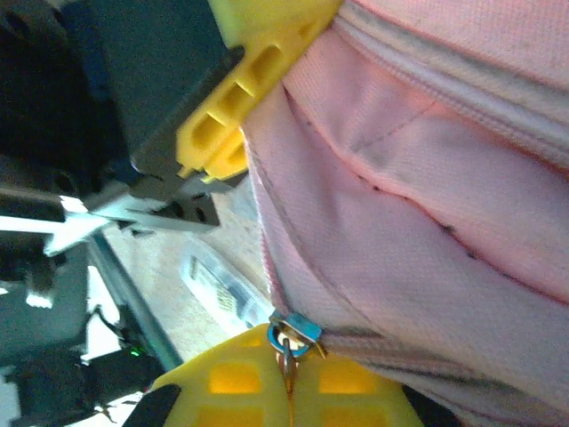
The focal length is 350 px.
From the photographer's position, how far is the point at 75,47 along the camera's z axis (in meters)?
0.096

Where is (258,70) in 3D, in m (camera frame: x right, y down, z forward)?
(-0.007, -0.038, 0.089)

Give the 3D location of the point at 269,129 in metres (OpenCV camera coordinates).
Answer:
(-0.004, -0.023, 0.092)

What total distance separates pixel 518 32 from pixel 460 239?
0.043 metres

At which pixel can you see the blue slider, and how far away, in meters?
(294, 332), 0.078 meters

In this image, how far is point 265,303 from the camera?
0.831 feet

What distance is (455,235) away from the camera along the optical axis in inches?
2.94

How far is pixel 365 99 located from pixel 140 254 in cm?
42.8

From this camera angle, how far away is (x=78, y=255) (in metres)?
0.675

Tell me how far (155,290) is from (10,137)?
14.52 inches

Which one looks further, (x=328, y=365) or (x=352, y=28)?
(x=352, y=28)

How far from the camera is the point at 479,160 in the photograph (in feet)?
0.244

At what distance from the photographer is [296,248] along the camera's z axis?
0.081 meters

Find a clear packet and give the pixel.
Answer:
(222, 287)

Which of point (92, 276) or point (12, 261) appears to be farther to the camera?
point (92, 276)

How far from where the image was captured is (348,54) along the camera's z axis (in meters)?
0.094

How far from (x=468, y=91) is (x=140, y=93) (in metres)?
0.075

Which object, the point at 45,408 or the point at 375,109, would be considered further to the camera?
the point at 45,408

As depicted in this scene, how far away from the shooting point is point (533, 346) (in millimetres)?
62
